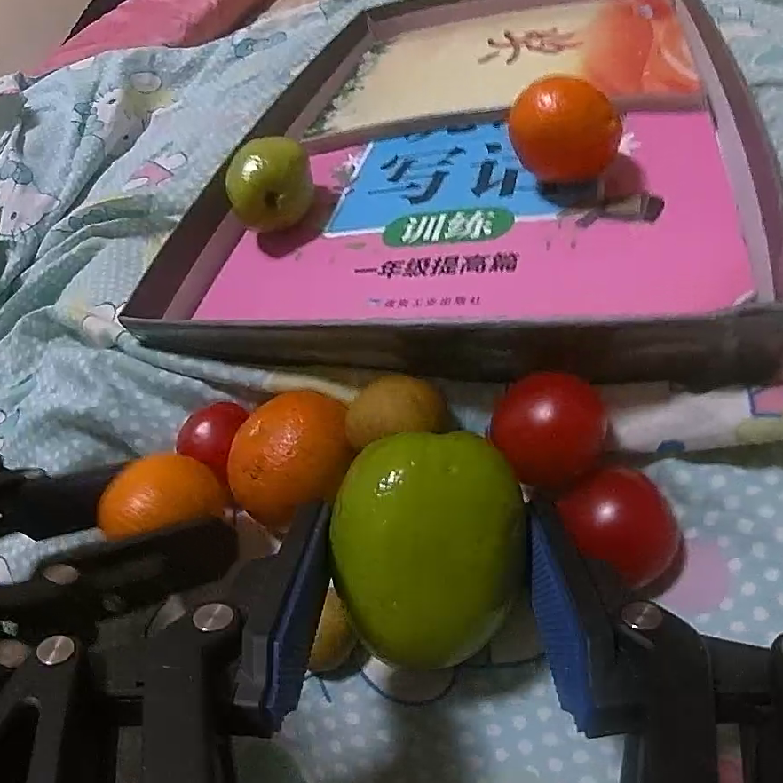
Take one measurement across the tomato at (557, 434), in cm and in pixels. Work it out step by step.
Physical span ≈ 2.6 cm
Edges: (519, 381), (585, 473)
Span in the image = √((585 − 519)² + (473 − 381)²) = 113 px
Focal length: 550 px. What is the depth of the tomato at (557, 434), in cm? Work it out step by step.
Distance from the camera = focal length × physical span / span in the image = 550 × 2.6 / 113 = 12.7 cm
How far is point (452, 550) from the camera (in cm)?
9.7
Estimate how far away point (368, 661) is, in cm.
13.0
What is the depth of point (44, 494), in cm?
12.9
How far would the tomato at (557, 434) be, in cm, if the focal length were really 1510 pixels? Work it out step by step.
Distance from the camera = focal length × physical span / span in the image = 1510 × 2.6 / 113 = 34.7 cm
